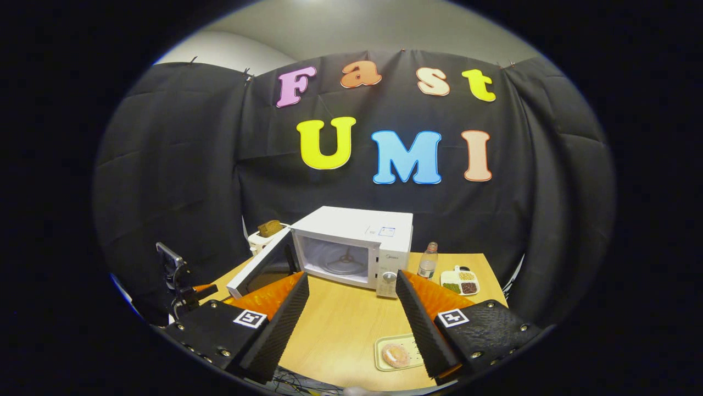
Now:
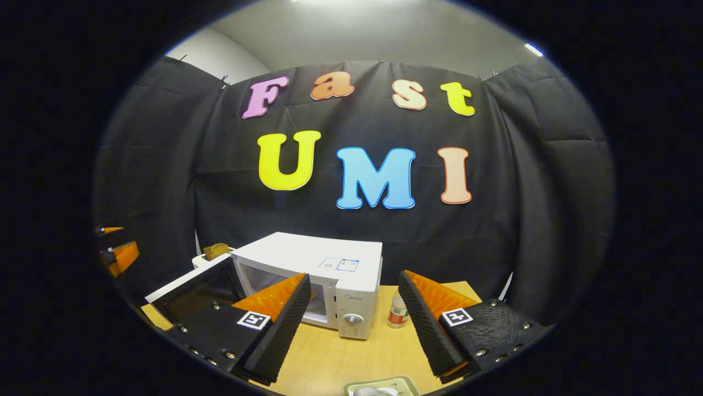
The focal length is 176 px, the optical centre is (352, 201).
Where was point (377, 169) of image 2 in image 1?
[407, 149]
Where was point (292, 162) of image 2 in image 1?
[331, 145]
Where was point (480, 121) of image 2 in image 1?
[501, 106]
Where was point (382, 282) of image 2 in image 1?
[412, 249]
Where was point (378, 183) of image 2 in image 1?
[408, 162]
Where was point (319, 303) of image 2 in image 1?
[361, 267]
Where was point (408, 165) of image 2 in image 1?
[435, 146]
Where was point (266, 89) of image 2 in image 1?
[295, 79]
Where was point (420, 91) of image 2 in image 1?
[443, 78]
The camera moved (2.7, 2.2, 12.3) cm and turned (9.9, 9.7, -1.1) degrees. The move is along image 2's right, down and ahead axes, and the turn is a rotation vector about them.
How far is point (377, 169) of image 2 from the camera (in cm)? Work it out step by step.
In image 1: (407, 149)
Lens distortion: too large to triangulate
Depth ≈ 75.3 cm
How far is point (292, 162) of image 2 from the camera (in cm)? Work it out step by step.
In image 1: (331, 145)
Lens distortion: too large to triangulate
Depth ≈ 77.3 cm
